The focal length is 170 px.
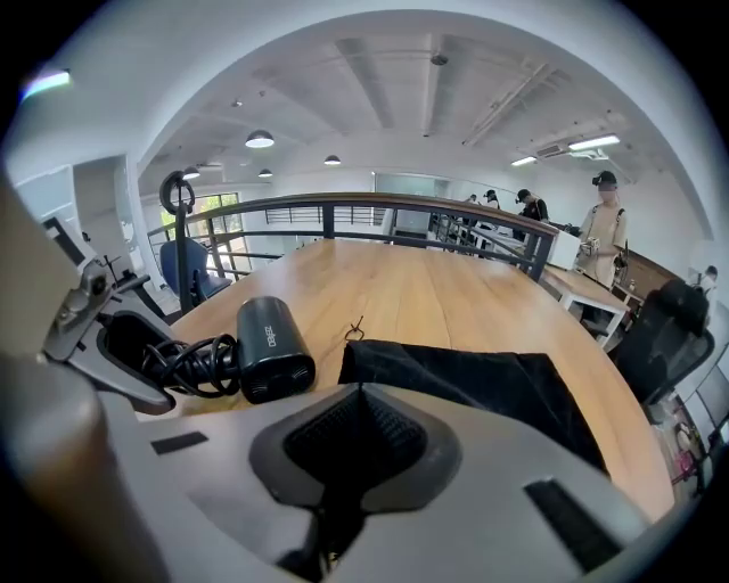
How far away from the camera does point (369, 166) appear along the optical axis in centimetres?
503.6

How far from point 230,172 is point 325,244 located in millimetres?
5957

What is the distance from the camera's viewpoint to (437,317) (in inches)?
12.27

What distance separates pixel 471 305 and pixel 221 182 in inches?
259.50

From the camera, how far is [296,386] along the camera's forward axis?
14.8 centimetres

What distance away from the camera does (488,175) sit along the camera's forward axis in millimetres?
4284

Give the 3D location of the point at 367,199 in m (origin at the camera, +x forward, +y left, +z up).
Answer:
(0.811, -0.016, 0.502)

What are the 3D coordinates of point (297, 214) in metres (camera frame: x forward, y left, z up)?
(6.343, 2.711, 3.380)

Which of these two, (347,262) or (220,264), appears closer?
(347,262)

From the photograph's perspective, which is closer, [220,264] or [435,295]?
[435,295]

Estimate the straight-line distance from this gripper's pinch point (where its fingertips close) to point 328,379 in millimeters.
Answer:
106

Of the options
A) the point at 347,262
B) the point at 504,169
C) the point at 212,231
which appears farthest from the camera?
the point at 504,169

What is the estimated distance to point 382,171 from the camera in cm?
518.0

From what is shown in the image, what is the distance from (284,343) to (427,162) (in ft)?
22.164

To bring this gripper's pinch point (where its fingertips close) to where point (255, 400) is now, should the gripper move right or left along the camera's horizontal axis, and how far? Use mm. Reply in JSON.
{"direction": "left", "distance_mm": 95}

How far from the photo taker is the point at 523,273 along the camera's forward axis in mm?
586

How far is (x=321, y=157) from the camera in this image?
493.5 cm

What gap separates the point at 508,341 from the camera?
9.91 inches

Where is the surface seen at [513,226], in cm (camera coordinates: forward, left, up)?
(68.0, -76.6, 36.7)

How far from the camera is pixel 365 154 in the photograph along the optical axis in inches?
188.69

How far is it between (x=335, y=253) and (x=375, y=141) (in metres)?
6.202

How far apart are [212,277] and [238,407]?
1.592 metres

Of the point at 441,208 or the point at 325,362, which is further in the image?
the point at 441,208

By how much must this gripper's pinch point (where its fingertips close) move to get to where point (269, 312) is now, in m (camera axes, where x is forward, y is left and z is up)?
(0.064, 0.095, 0.037)

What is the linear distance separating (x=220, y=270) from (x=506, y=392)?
2050 mm

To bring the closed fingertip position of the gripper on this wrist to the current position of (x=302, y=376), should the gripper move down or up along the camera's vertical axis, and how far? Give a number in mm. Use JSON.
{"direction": "down", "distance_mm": 22}

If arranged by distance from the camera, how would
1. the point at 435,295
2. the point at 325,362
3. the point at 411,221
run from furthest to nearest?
the point at 411,221
the point at 435,295
the point at 325,362
